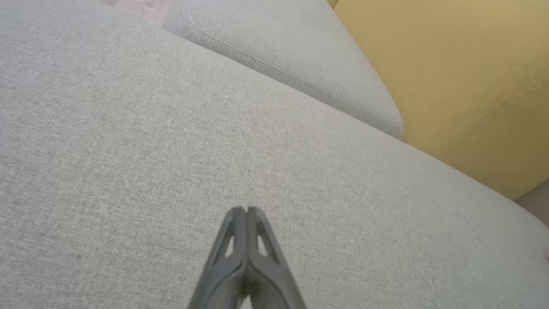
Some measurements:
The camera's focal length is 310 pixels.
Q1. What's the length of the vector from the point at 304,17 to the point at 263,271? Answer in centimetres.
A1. 84.8

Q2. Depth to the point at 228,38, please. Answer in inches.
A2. 22.8

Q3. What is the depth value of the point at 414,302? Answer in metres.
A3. 0.240

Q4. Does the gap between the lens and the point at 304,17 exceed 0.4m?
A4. Yes

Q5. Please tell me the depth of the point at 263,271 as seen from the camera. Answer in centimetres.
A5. 7.4

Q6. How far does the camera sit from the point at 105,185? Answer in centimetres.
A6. 17.8

